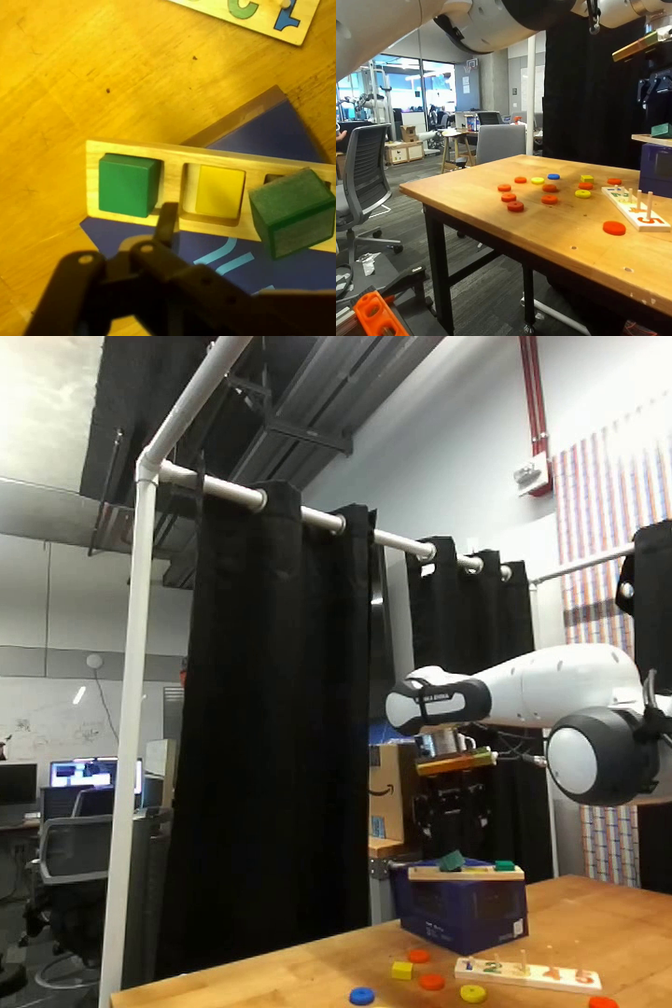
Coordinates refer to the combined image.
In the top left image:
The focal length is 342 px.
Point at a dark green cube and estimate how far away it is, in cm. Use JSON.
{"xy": [293, 209], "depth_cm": 17.8}
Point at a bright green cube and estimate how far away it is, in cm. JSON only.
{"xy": [123, 186], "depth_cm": 20.6}
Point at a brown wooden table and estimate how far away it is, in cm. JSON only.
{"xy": [48, 107], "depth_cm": 35.2}
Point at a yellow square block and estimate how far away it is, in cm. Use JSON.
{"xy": [221, 191], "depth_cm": 21.4}
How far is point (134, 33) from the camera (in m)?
0.319
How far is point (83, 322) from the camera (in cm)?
8.5
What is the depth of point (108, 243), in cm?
24.9
